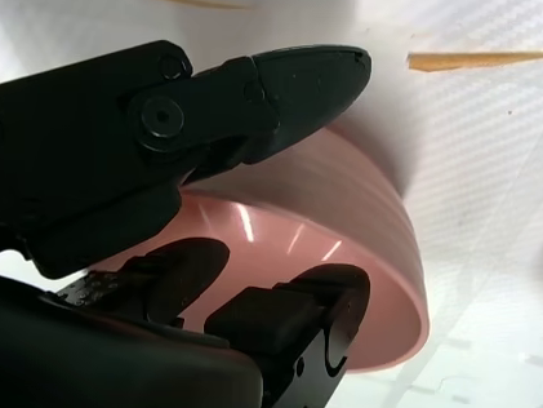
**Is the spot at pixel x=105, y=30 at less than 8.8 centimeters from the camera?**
no

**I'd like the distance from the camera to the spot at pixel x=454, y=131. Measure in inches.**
About 7 inches from the camera.

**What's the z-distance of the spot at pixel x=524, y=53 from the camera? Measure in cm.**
That's 14 centimeters.

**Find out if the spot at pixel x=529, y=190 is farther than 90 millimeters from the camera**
yes

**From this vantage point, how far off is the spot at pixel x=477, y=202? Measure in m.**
I'd estimate 0.19 meters.

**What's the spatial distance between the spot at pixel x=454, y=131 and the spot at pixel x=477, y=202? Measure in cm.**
approx 4 centimeters

